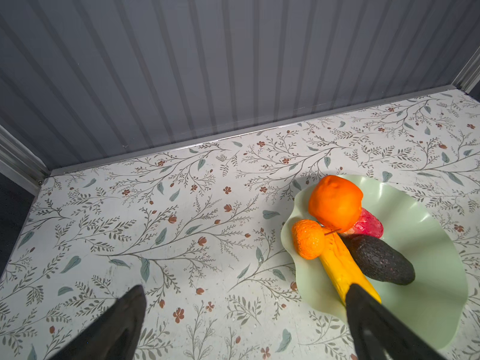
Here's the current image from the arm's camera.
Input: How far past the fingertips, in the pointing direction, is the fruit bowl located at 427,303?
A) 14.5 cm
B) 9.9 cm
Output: B) 9.9 cm
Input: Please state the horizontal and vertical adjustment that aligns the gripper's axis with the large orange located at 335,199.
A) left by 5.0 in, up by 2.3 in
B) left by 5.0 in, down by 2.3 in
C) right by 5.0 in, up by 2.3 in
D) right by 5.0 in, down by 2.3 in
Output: D) right by 5.0 in, down by 2.3 in
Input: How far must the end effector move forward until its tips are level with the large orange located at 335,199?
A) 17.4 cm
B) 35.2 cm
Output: A) 17.4 cm
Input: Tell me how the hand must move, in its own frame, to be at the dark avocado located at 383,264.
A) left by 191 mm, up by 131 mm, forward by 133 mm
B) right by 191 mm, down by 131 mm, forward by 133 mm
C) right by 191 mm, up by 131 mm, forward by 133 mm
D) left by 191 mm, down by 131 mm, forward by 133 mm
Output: B) right by 191 mm, down by 131 mm, forward by 133 mm
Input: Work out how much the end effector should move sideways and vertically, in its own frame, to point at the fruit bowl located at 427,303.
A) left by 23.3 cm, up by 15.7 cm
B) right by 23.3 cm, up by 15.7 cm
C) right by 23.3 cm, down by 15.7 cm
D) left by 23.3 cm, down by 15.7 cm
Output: C) right by 23.3 cm, down by 15.7 cm
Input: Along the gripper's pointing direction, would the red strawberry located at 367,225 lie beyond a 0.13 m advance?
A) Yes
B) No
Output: A) Yes
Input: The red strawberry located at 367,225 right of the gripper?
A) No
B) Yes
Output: B) Yes
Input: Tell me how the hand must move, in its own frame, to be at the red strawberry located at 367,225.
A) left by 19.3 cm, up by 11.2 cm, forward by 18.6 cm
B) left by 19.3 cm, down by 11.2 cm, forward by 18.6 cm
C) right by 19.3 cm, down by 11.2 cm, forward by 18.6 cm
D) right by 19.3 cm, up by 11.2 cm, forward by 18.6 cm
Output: C) right by 19.3 cm, down by 11.2 cm, forward by 18.6 cm
